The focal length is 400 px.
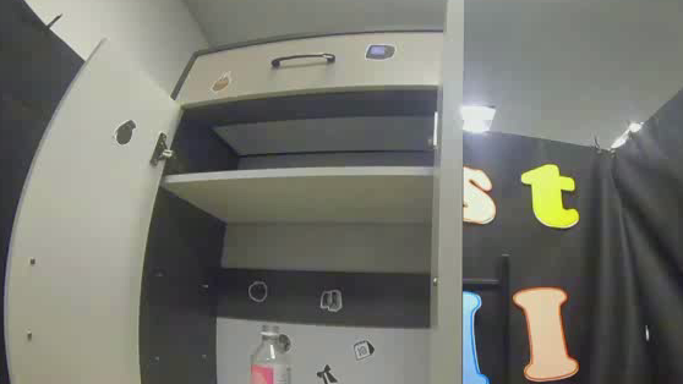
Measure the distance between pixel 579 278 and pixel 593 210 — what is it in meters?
0.284

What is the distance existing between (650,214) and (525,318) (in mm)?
523

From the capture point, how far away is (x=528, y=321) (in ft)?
2.834

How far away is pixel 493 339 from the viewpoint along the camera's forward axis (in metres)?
0.836

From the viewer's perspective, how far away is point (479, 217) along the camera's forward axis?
1.037m

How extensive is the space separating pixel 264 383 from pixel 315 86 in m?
0.500

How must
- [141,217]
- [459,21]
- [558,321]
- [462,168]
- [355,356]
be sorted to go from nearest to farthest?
[462,168]
[459,21]
[141,217]
[355,356]
[558,321]

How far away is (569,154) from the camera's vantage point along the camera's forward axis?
1.191 meters

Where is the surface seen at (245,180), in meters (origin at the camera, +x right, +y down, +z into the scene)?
(-0.141, -0.022, 0.558)

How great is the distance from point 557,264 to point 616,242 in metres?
0.242

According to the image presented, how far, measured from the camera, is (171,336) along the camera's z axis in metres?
0.587

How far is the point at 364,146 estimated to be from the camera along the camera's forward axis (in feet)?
2.521

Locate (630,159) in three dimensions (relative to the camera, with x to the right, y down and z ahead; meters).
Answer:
(0.918, -0.162, 1.011)

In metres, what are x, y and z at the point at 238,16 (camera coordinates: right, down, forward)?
(-0.574, -0.976, 1.710)

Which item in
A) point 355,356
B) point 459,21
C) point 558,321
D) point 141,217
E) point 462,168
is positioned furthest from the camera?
point 558,321

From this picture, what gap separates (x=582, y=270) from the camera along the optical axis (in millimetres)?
940

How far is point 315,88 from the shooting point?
59.7 centimetres

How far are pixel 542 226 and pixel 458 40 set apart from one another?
2.949 feet

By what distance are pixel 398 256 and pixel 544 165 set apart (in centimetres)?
72.6

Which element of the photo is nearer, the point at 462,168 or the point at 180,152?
the point at 462,168

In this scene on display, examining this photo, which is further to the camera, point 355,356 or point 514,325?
point 514,325

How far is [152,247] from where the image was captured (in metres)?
0.570

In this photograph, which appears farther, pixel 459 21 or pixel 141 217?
pixel 141 217
